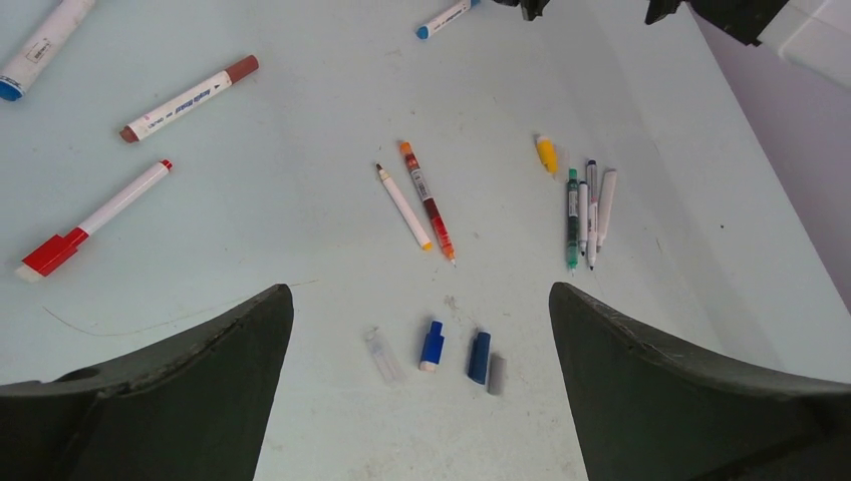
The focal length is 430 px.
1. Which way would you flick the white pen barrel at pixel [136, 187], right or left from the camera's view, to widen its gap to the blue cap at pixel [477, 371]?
Left.
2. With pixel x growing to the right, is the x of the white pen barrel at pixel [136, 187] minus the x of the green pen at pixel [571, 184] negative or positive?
Negative.
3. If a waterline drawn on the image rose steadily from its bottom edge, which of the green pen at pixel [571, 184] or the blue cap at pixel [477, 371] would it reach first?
The blue cap.
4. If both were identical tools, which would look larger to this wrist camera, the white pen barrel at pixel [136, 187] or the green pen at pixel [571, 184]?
The white pen barrel.
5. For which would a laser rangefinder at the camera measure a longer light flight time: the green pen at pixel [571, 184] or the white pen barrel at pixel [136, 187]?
The green pen.
